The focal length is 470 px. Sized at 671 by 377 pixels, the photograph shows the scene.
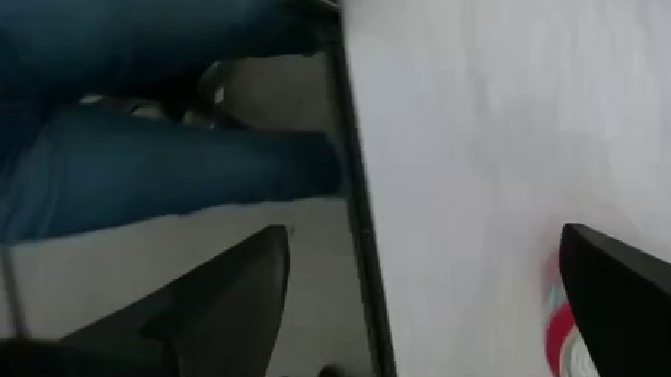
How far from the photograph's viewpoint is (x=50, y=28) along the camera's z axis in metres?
0.536

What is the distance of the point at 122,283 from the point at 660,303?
1.633m

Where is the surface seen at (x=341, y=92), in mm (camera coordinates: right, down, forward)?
(5, -74, 364)

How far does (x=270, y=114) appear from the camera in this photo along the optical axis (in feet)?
4.089

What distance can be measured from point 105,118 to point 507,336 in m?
0.546

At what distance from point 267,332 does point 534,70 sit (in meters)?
0.282

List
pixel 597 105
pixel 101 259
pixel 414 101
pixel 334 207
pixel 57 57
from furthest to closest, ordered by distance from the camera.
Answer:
pixel 101 259
pixel 334 207
pixel 57 57
pixel 414 101
pixel 597 105

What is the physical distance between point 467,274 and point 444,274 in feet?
0.057

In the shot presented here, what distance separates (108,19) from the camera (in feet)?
1.884

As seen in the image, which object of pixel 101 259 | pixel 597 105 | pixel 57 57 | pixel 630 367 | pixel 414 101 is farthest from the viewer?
pixel 101 259

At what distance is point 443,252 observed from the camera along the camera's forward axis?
34.9cm

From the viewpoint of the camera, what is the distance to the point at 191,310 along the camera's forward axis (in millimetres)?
66

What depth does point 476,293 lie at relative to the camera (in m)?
0.343

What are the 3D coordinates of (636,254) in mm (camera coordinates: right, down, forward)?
(59, 13, 86)

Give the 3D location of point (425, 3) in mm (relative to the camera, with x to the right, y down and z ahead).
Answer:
(65, -132, 327)

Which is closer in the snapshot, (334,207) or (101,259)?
(334,207)

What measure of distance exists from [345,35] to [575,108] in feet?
0.573

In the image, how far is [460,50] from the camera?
12.69 inches

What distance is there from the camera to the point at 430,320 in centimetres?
36.0

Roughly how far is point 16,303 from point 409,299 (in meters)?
1.809

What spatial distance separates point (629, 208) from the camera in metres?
0.293

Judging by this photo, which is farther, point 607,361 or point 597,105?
point 597,105

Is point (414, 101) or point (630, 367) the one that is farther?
point (414, 101)
